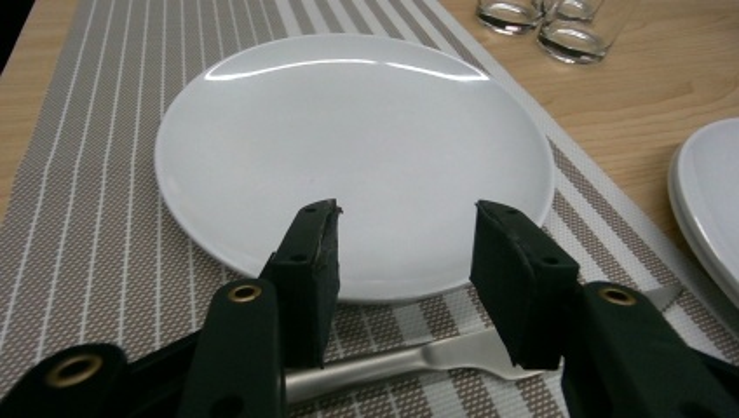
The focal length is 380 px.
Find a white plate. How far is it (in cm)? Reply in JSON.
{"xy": [358, 119], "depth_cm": 29.1}
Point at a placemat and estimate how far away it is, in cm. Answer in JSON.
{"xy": [108, 277], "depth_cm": 18.2}
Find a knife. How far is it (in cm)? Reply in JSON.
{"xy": [473, 350], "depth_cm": 17.9}
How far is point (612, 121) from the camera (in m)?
0.346
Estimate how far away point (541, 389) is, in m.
0.188
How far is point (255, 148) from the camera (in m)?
0.244
